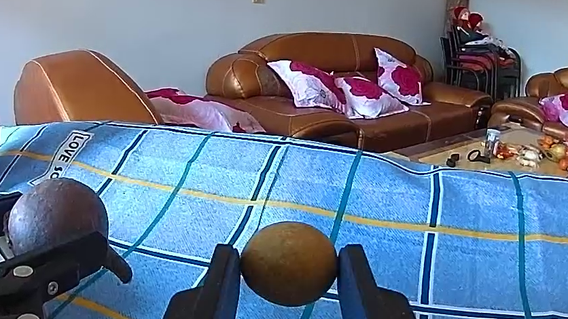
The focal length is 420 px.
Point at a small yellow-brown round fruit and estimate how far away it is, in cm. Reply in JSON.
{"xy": [289, 261], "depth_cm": 11.5}
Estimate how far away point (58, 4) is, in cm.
195.7
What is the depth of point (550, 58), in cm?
338.0
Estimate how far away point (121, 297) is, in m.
0.261
